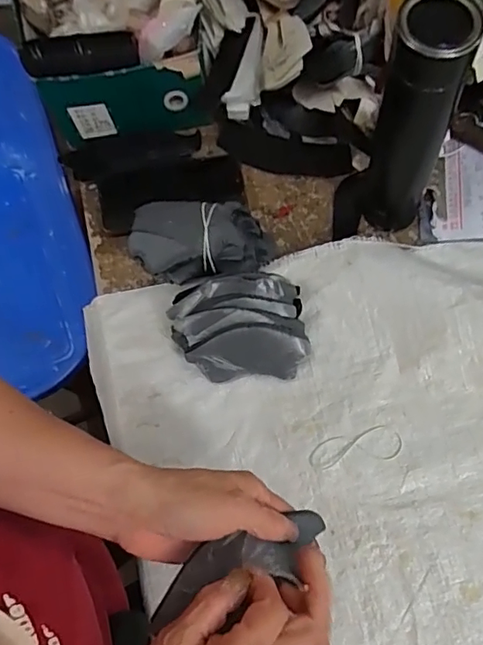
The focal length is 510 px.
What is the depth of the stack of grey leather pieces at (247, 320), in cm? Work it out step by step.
Endpoints: (170, 327), (304, 327)
True size ≈ 13.6 cm
Size in the image = 304 − 170 = 134 px
Distance from the camera = focal length × true size / size in the image = 510 × 13.6 / 134 = 51.8 cm
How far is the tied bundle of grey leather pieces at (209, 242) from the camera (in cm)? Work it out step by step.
Endpoints: (128, 249), (272, 244)
True size ≈ 15.2 cm
Size in the image = √((272 − 128)² + (249 − 244)²) = 144 px
Distance from the camera = focal length × true size / size in the image = 510 × 15.2 / 144 = 53.8 cm
